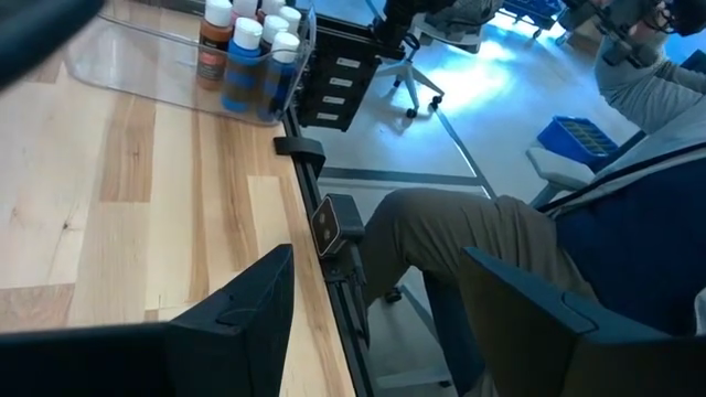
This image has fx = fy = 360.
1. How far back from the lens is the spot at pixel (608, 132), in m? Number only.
3.391
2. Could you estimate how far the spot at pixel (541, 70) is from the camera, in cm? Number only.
396.9
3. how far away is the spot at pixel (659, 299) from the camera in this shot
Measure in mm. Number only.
560
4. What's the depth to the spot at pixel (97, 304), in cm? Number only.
24.5
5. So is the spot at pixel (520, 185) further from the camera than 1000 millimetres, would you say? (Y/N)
Y
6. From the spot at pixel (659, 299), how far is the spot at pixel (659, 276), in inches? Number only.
1.5
